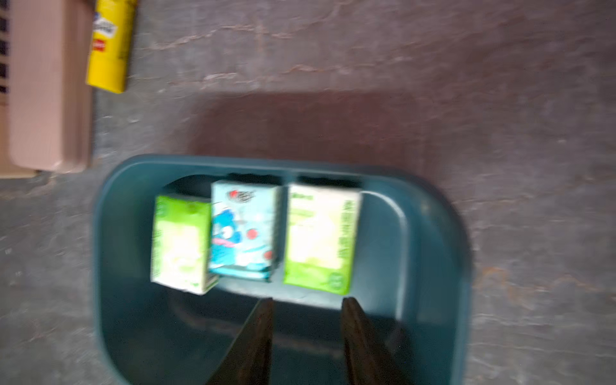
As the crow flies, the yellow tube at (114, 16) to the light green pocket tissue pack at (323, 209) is 0.25 m.
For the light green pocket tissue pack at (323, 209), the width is 0.05 m.
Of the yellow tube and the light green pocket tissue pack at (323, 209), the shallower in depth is the light green pocket tissue pack.
